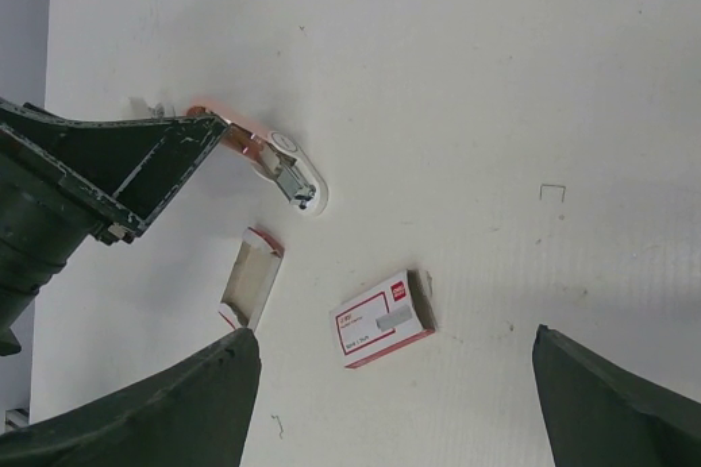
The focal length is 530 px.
Depth reading at the box @ (386, 317), in inches? Leave out the unit. 12.2
Lateral shift needed to align the end effector with the box @ (386, 317), in inches? Leave out the unit. Positive means left. 0.3
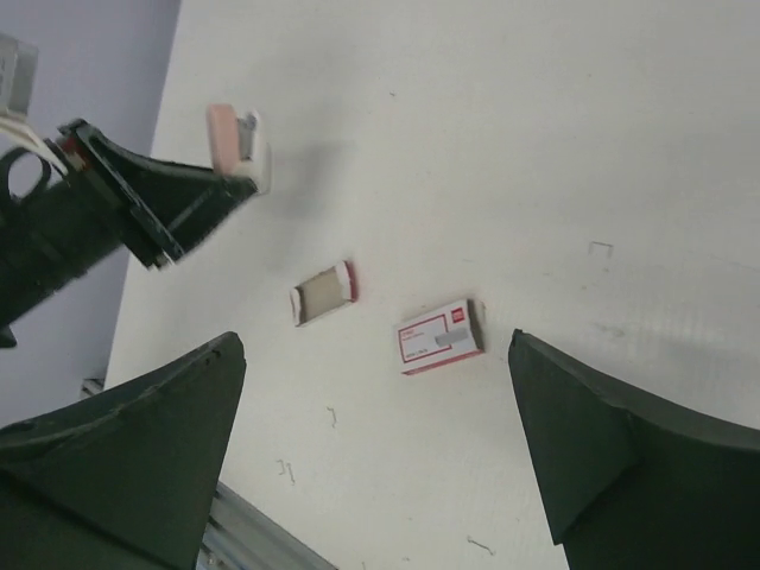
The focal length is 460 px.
Depth reading at the red-and-white box @ (444, 335), in inches? Leave out the unit. 13.0
Lateral shift needed to align the end effector with the red-and-white box @ (444, 335), in inches? Leave out the unit. Use signs: + is left. -1.8
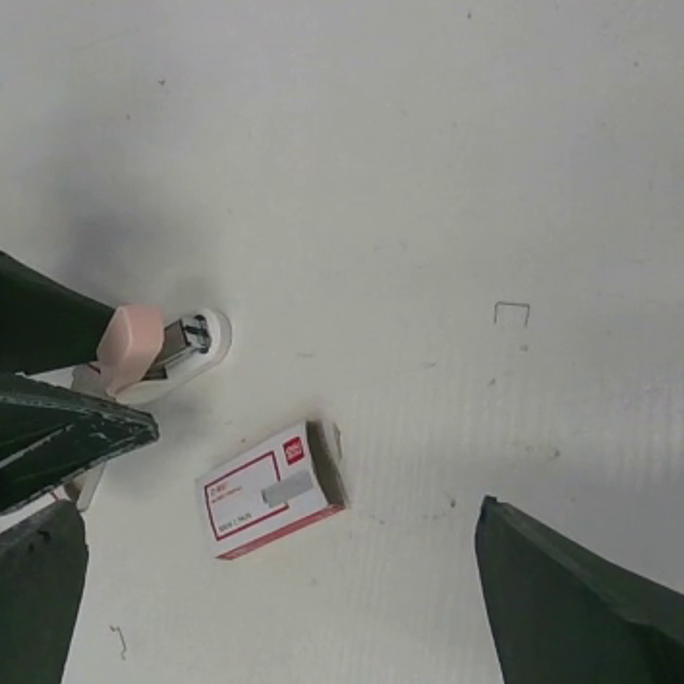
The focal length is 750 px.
Depth reading at the box @ (279, 489), in inches? Leave out the unit. 12.4
Lateral shift needed to align the end effector with the box @ (279, 489), in inches? Leave out the unit. Use signs: + is left. 0.1
